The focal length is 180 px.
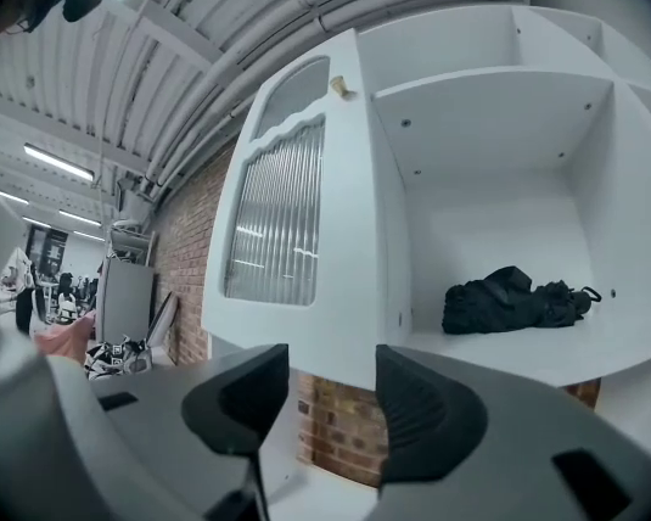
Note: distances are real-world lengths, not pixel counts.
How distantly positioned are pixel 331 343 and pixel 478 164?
16.00 inches

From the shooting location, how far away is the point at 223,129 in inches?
46.49

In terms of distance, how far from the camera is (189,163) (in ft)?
5.152

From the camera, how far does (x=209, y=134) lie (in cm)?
115.5

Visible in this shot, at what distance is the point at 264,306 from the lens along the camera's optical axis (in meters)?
0.193

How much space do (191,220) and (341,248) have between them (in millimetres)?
1618

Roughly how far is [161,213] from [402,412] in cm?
351.2

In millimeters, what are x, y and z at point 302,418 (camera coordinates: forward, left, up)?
(485, 75, -505)

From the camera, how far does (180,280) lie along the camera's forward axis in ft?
3.895

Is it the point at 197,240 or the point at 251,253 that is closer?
the point at 251,253

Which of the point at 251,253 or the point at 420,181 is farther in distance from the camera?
the point at 420,181

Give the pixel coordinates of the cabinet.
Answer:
(470, 46)

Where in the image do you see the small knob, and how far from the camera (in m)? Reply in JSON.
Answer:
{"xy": [342, 88], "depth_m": 0.187}

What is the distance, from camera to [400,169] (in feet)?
1.073

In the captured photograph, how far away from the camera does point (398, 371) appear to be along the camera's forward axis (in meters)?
0.076

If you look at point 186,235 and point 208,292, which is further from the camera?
point 186,235

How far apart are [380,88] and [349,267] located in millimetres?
267

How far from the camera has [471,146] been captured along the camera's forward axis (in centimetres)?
23.5

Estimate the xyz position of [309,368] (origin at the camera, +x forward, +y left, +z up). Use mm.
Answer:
(148, 14, -94)
